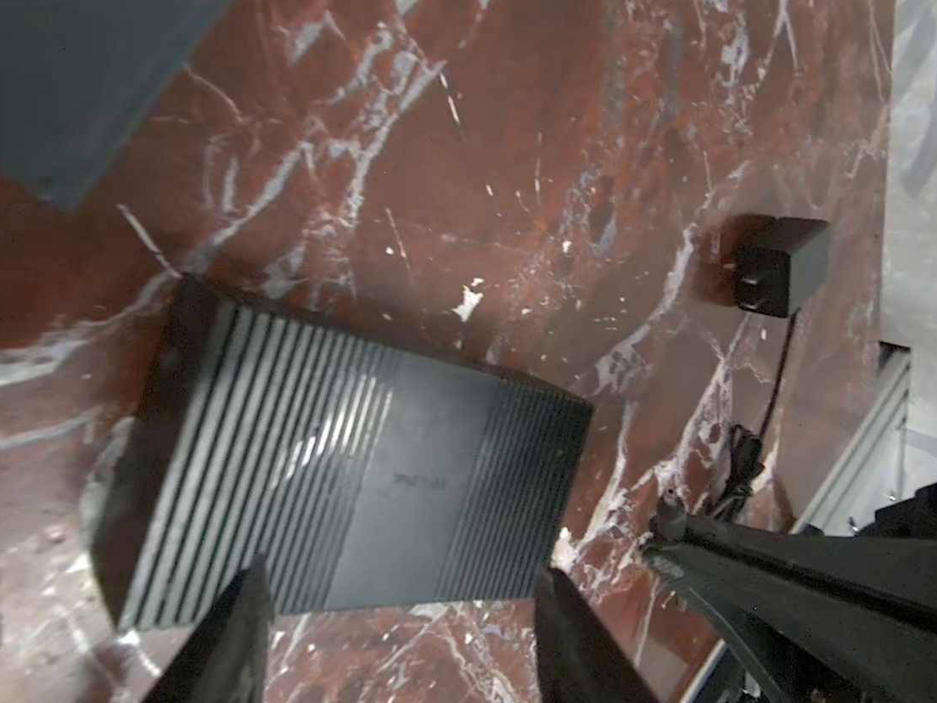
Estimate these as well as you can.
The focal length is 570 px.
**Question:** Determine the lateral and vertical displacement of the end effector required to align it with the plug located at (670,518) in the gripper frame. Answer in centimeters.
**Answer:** 8.9 cm to the right and 6.1 cm down.

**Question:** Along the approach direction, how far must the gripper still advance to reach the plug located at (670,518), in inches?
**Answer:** 2.8 in.

